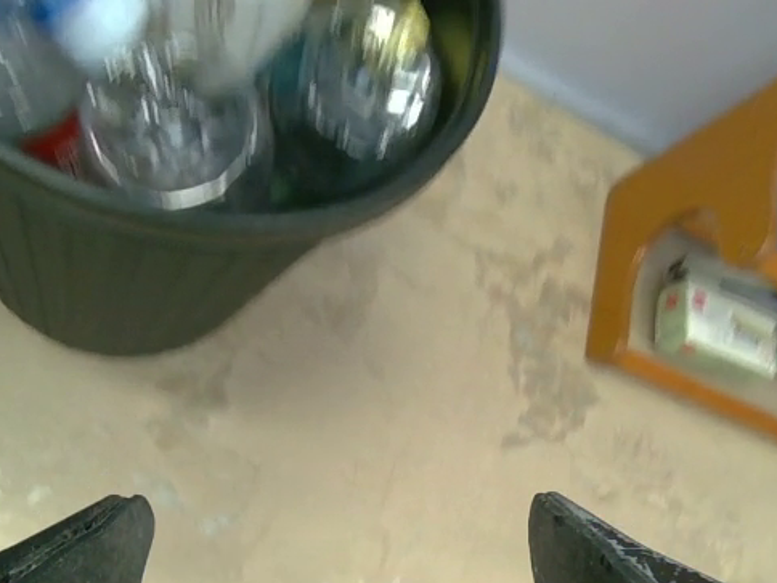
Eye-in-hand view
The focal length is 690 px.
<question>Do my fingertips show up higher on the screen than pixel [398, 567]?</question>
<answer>yes</answer>
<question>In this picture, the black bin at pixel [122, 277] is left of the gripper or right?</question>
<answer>left</answer>
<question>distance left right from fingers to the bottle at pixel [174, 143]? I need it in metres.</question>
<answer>left by 0.054 metres</answer>
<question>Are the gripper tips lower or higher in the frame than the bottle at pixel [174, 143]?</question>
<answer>lower</answer>
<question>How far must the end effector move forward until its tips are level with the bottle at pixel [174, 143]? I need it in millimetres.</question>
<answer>roughly 120 millimetres</answer>
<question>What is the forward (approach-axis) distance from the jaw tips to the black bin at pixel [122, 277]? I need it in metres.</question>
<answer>roughly 0.135 metres</answer>
